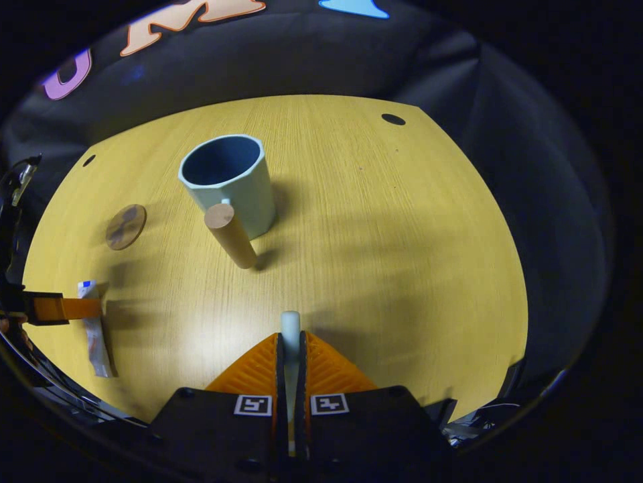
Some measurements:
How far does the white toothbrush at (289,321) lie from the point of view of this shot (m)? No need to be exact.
0.13 metres.
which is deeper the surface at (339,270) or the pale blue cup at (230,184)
The surface at (339,270).
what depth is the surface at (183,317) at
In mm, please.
175 millimetres.
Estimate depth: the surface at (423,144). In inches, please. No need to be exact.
13 inches.
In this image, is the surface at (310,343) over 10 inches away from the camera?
No.
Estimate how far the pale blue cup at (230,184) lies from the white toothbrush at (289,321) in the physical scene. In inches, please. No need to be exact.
5 inches.
